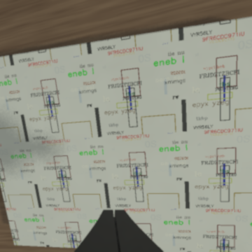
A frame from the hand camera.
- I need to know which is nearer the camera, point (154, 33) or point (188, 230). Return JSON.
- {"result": "point (154, 33)"}
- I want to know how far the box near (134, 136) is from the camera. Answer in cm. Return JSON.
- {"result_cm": 17.2}
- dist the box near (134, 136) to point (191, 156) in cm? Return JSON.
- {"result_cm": 4.4}
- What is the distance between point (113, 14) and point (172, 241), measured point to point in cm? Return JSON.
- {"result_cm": 18.8}
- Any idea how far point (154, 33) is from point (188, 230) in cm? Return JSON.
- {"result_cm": 15.1}
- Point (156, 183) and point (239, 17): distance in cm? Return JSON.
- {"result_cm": 13.5}
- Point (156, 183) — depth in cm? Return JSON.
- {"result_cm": 17.9}
